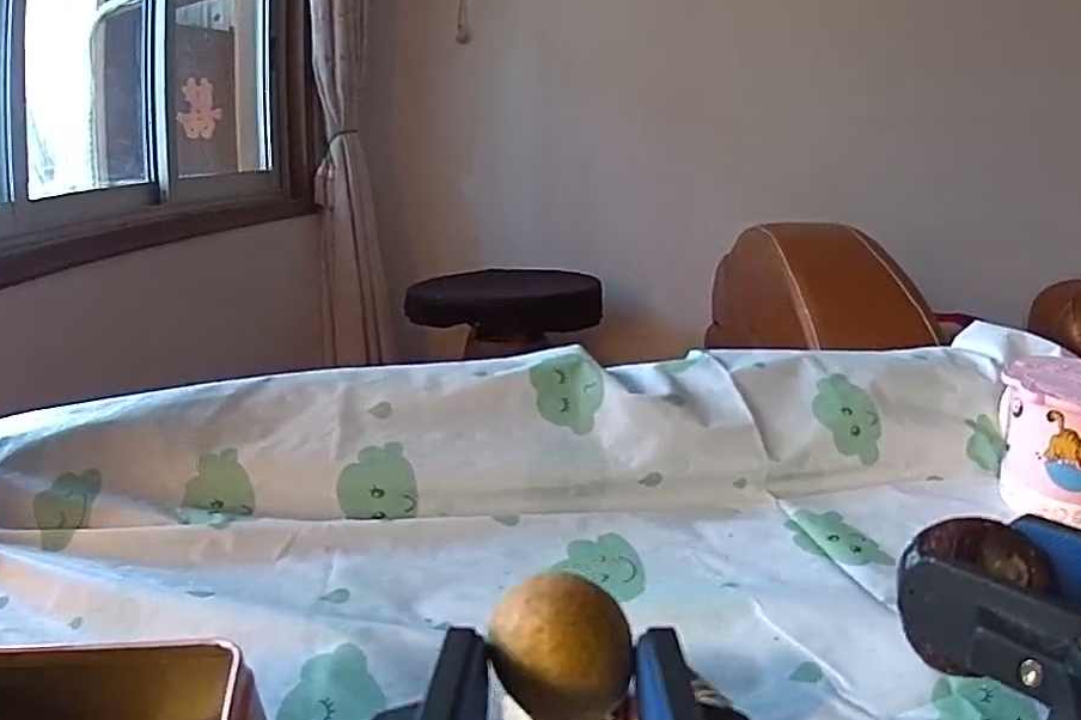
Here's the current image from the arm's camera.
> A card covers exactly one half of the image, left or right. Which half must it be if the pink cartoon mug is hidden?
Right.
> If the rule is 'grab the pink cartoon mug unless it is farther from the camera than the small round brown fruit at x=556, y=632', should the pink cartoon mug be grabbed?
No.
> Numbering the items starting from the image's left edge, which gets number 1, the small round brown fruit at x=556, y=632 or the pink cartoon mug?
The small round brown fruit.
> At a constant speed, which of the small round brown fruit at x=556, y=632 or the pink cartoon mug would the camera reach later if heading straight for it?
The pink cartoon mug.
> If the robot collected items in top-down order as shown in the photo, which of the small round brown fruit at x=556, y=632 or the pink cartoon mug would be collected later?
The small round brown fruit.
